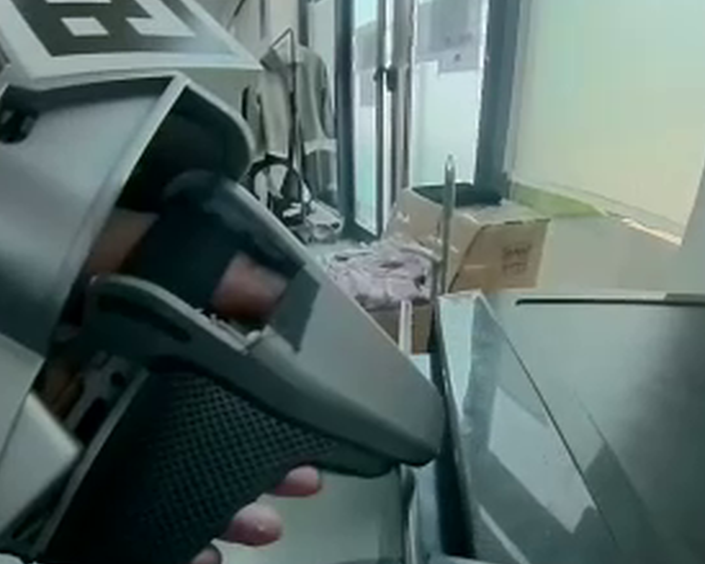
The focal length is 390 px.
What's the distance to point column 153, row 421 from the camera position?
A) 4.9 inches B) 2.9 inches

A

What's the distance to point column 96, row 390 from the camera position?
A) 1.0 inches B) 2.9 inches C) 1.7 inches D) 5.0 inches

D

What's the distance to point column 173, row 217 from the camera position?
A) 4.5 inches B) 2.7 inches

A

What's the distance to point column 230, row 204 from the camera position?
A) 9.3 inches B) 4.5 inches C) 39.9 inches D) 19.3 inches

B

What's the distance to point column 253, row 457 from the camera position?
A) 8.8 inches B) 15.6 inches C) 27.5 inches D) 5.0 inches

D

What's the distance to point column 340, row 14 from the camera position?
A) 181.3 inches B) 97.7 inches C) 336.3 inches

B

